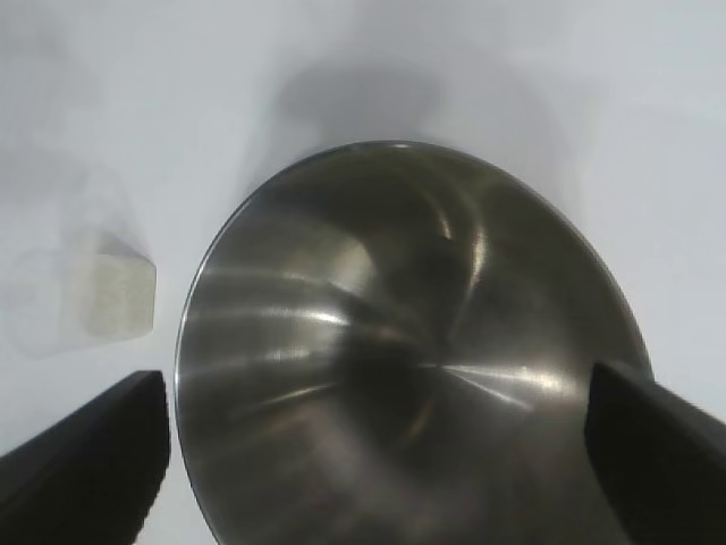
**Question:** What distance is there between the point at (302, 55) and the point at (91, 152) (inches)? Roughly is fine.
**Answer:** 7

**Question:** The point at (700, 395): more than 14 inches from the lens or not?
**Answer:** no

**Question:** Which object lies further away from the lens, the point at (91, 152) or the point at (562, 57)?
**Answer:** point at (91, 152)

